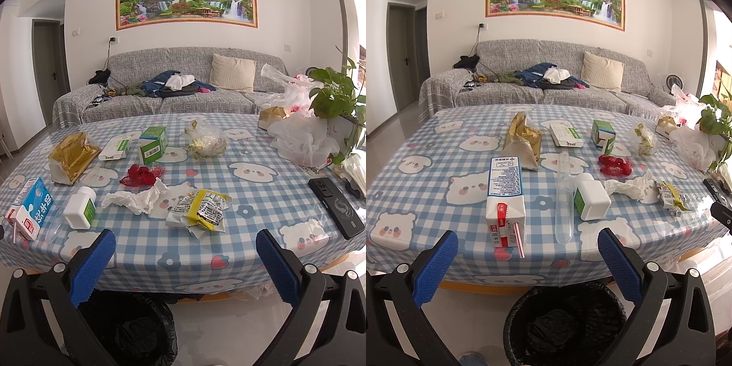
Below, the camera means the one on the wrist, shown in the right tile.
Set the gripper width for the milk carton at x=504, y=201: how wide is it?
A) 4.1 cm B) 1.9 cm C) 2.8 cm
A
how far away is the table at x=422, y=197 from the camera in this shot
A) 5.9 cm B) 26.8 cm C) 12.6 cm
B
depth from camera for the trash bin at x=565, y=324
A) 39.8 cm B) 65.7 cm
A
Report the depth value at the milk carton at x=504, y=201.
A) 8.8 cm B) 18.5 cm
B
